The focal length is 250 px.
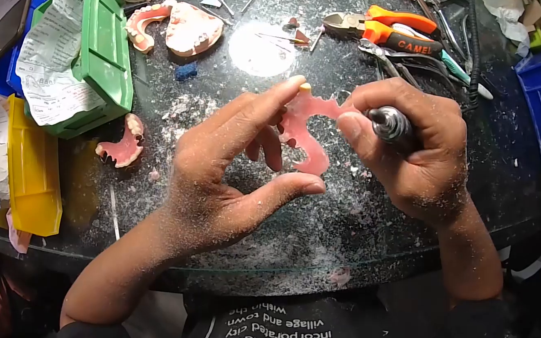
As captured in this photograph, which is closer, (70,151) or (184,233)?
(184,233)

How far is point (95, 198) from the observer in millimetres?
242

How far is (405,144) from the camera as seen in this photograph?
0.425 ft

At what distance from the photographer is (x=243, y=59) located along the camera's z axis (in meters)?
0.584

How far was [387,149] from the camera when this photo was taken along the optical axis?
132 mm

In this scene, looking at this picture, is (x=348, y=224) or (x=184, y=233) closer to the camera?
(x=184, y=233)

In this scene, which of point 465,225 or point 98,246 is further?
point 98,246

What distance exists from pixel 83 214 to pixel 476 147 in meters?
0.513

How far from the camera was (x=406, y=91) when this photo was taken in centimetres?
11.9

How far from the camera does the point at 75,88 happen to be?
8.04 inches

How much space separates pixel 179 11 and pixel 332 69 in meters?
0.174

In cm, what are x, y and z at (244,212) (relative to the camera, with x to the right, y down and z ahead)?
(-1.6, 2.7, 15.4)

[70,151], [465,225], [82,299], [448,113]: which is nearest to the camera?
[448,113]

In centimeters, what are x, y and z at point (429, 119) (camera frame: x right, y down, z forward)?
(8.7, -2.7, 11.6)

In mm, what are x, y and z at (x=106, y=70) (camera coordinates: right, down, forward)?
(-160, -99, 195)

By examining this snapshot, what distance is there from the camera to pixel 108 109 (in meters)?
0.202

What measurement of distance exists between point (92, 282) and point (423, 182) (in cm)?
28.6

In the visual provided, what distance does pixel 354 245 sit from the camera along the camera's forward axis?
0.251 meters

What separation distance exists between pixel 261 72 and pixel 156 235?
549mm

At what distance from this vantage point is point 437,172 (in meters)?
0.123

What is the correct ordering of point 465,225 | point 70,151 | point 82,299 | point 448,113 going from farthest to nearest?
point 70,151, point 82,299, point 465,225, point 448,113

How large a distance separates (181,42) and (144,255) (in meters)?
0.206

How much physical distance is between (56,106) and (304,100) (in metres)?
0.231
